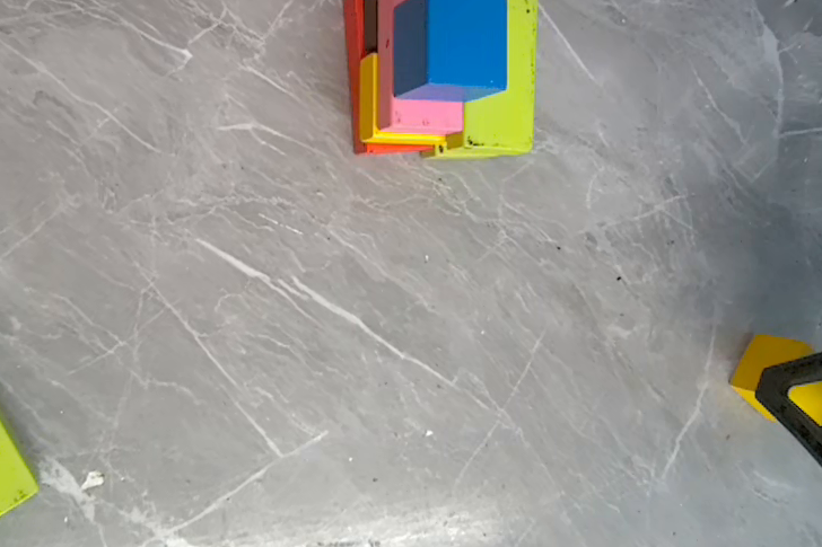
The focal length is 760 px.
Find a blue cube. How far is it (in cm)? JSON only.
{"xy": [447, 56], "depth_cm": 24.4}
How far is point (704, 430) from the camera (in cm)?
37.4
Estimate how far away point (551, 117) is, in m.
0.34
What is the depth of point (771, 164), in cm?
38.7
